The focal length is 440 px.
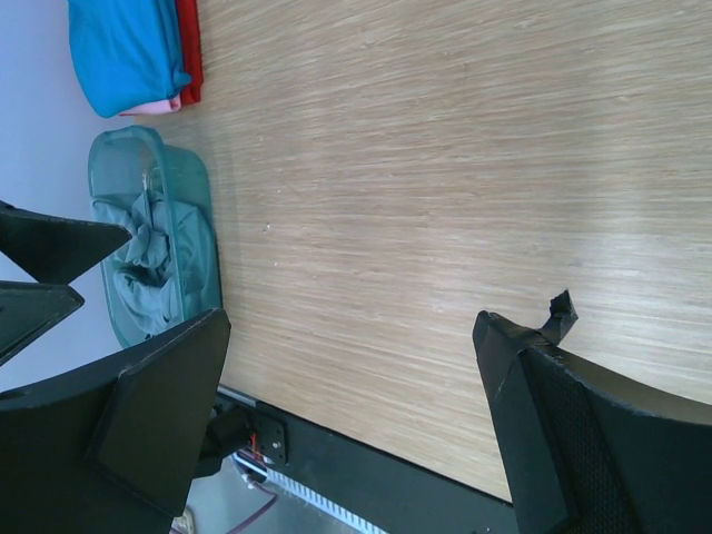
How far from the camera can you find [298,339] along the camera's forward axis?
581mm

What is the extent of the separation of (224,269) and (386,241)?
0.996 ft

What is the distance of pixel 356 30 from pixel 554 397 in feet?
1.450

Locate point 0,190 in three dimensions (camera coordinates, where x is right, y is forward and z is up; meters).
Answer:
(-0.551, 0.666, 0.117)

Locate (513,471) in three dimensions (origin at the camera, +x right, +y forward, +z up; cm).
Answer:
(4.2, 11.6, -5.5)

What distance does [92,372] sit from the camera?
88 millimetres

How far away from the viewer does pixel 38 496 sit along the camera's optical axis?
66mm

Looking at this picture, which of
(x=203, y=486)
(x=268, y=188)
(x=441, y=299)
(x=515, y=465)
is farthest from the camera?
(x=203, y=486)

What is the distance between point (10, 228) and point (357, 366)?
1.184 feet

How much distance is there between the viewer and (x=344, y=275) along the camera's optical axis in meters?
0.511

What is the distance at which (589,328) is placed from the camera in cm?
35.6

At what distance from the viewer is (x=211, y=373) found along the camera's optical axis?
0.133 meters

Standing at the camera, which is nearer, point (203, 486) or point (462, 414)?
point (462, 414)

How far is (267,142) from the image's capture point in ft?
1.809

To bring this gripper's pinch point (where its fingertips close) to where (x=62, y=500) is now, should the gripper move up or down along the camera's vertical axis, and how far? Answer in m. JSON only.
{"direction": "down", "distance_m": 0.020}

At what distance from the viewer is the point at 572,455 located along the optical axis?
8.4 centimetres

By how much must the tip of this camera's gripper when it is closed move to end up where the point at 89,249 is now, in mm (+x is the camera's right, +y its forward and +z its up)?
(-192, 165, 30)

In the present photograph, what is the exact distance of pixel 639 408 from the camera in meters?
0.070

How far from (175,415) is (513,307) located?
1.114 feet

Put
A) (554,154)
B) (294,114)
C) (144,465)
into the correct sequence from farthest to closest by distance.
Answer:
(294,114), (554,154), (144,465)

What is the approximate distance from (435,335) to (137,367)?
382mm

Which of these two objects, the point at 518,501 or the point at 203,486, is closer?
the point at 518,501

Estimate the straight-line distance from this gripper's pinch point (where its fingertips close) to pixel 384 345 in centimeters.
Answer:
35.2

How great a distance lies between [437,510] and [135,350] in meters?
0.478

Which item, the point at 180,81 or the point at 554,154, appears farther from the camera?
the point at 180,81

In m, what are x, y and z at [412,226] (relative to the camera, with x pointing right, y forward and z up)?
(0.055, 0.442, 0.041)

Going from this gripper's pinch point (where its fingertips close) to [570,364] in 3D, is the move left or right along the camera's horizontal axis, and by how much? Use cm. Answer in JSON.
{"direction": "right", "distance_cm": 5.0}
